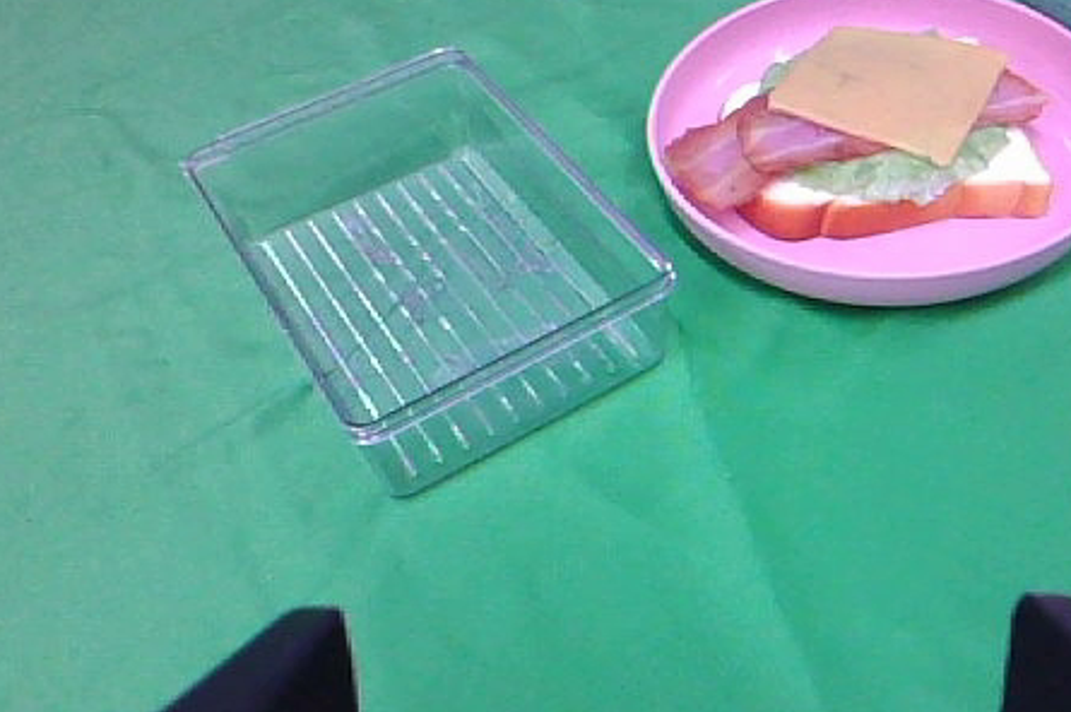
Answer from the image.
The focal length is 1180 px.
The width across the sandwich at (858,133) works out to 0.158 m.
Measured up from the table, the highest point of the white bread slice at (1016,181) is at 0.025 m.
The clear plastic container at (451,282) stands 0.048 m high.
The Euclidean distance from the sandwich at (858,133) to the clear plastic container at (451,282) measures 0.186 m.
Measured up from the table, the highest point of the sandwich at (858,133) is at 0.038 m.
